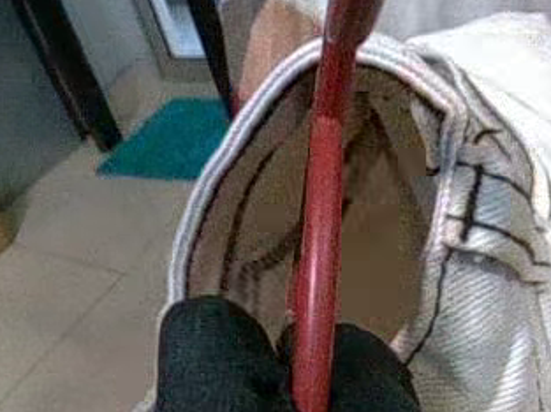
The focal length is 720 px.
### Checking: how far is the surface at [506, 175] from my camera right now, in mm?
114 millimetres

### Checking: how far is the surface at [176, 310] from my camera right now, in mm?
89 millimetres

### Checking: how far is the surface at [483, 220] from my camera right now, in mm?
111 millimetres

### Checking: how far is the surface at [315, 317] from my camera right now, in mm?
74 millimetres

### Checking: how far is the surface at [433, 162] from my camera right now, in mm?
117 millimetres

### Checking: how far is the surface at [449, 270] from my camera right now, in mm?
109 millimetres

